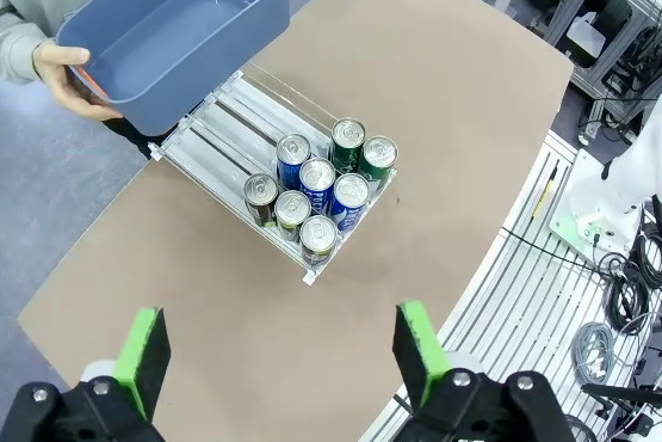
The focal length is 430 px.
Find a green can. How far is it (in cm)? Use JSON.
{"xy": [347, 134], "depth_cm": 63.0}
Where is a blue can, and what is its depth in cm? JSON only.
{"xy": [316, 175], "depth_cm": 60.7}
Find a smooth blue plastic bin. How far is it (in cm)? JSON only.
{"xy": [199, 7], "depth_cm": 64.6}
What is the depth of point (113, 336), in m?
0.664
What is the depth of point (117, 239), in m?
0.728
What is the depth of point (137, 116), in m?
0.501
